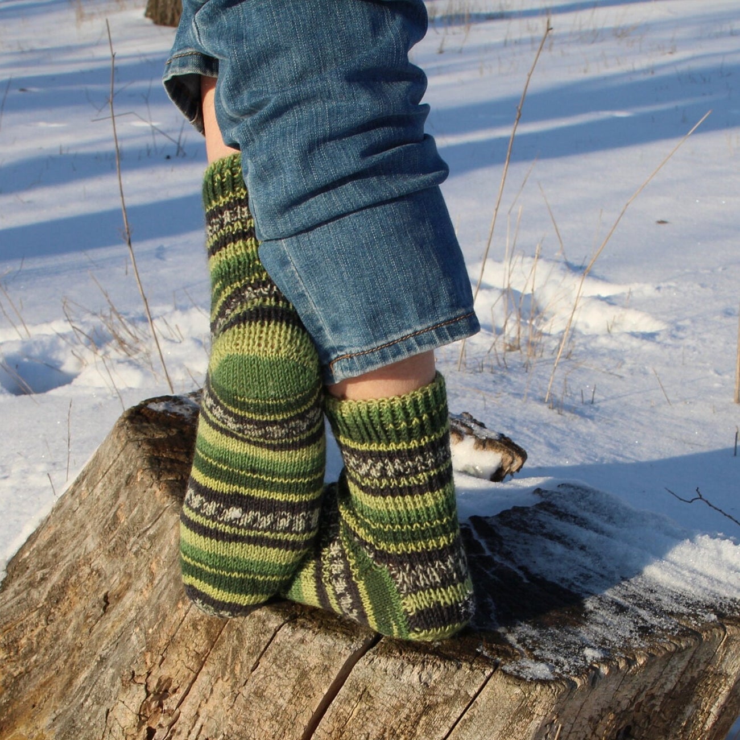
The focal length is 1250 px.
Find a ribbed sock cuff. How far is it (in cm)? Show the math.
Pixel: (391, 416)
Edges: (331, 424), (448, 408)
Span in the image = √((448 − 331)² + (424 − 408)²) = 118 px
Actual span ≈ 8.2 cm
Distance from the camera = focal length × actual span ÷ span in the image = 1250 × 8.2 ÷ 118 = 86.9 cm
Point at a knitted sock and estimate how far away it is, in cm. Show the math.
Pixel: (251, 422)
Edges: (238, 154), (251, 607)
Span in the image = √((251 − 238)² + (607 − 154)²) = 453 px
Actual span ≈ 32.2 cm
Distance from the camera = focal length × actual span ÷ span in the image = 1250 × 32.2 ÷ 453 = 88.9 cm
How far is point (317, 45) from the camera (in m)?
0.807
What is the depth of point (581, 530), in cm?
105.5
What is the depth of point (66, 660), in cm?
104.0
